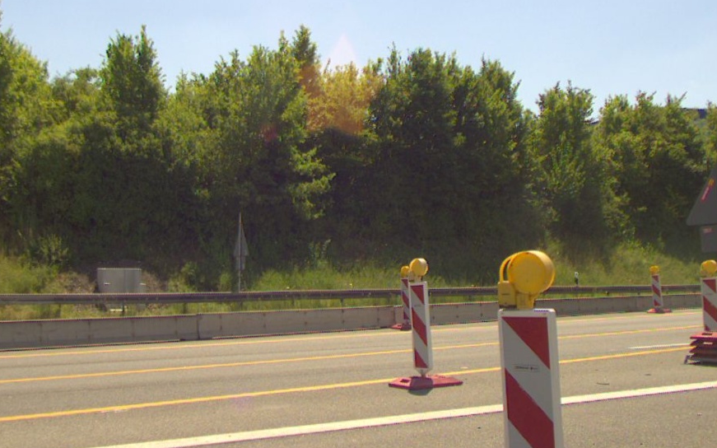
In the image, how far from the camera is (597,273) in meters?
41.4

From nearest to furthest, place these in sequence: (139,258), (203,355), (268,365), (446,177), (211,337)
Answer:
(268,365) < (203,355) < (211,337) < (139,258) < (446,177)

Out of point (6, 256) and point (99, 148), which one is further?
point (99, 148)

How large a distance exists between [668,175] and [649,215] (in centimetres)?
253

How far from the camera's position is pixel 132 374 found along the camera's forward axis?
1078cm

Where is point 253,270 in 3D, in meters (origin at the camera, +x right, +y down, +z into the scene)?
(-4.12, 1.74, 31.59)

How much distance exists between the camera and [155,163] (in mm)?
32133

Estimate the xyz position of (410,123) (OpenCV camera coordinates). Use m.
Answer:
(2.39, -4.65, 40.41)

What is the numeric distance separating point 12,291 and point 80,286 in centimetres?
245

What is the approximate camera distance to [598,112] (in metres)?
48.9

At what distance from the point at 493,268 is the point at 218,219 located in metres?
13.0

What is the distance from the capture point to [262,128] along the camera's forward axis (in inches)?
1462

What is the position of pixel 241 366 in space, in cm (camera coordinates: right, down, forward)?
(-169, 199, 1162)

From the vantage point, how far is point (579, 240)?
45.3 meters

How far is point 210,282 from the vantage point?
99.3 feet

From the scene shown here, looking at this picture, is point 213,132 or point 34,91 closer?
point 213,132

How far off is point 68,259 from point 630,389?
2310cm

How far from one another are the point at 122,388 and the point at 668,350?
30.8 feet

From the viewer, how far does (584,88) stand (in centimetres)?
5074

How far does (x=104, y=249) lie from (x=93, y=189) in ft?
8.27

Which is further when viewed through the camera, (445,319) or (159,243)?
(159,243)

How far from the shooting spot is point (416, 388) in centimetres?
973

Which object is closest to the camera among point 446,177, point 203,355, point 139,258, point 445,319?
point 203,355
